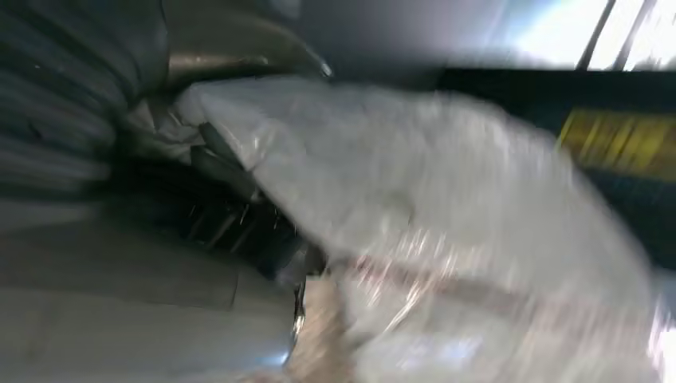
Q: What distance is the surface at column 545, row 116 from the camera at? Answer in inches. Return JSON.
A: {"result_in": 9.1}
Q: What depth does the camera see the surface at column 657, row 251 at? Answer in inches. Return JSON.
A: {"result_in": 6.8}
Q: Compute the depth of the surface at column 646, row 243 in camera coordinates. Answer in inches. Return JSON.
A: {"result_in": 7.0}
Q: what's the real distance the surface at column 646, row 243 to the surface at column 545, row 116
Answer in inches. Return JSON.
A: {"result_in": 3.9}
